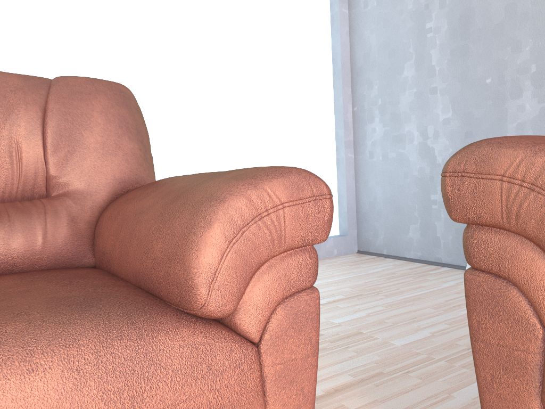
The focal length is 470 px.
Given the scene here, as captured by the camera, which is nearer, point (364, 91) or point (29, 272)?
point (29, 272)

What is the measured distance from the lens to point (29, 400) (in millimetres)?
540

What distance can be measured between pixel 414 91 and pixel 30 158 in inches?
97.3

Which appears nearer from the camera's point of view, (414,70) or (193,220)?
(193,220)

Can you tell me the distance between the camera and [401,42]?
3066 mm

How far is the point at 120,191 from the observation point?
4.07 ft

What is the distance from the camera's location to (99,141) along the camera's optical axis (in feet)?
3.99

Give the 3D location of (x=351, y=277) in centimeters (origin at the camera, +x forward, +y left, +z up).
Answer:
(274, -46, -42)

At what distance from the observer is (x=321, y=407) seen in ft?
4.05

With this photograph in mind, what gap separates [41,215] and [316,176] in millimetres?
637

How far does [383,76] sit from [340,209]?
0.99 meters

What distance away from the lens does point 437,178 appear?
2.90m

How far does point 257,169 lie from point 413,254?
253 centimetres

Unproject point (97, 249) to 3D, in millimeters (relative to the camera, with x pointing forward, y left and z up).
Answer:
(1104, 409, -105)

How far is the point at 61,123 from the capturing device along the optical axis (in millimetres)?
1166

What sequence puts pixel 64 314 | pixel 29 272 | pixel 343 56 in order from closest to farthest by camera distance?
pixel 64 314 < pixel 29 272 < pixel 343 56

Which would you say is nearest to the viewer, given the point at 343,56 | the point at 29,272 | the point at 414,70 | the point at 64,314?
the point at 64,314

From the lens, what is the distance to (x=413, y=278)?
2638 millimetres

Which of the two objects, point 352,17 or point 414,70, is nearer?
point 414,70

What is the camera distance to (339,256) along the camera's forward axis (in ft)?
11.3

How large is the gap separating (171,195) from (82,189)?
0.39 metres

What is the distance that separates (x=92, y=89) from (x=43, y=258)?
1.69ft

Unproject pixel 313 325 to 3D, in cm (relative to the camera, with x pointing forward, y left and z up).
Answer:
(79, -7, -20)
